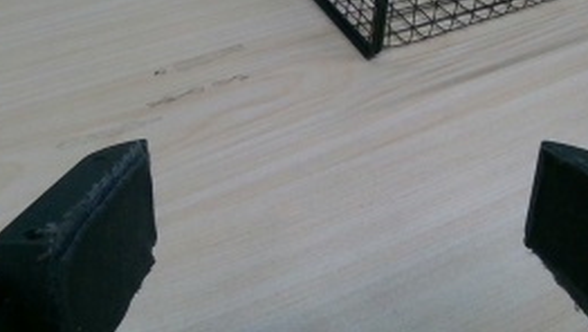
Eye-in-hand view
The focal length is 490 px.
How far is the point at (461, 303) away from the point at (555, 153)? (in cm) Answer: Roughly 9.8 centimetres in a straight line.
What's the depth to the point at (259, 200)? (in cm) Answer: That's 20.7 centimetres.
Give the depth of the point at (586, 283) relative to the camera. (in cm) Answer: I'd say 8.4 centimetres.
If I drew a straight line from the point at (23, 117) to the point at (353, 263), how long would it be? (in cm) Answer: ~18.4 centimetres
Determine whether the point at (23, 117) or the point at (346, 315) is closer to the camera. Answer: The point at (346, 315).
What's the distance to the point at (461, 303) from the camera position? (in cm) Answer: I'd estimate 17.3 centimetres.
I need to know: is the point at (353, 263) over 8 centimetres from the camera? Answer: yes
